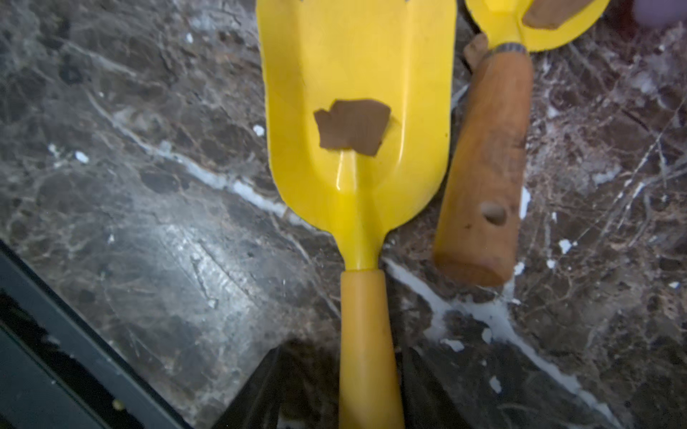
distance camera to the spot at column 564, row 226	111 mm
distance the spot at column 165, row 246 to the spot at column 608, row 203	199 mm
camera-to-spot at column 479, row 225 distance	66 mm
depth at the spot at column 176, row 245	98 mm
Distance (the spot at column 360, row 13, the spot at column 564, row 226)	125 mm
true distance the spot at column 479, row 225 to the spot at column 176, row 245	110 mm
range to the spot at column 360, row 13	95 mm
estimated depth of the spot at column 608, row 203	114 mm
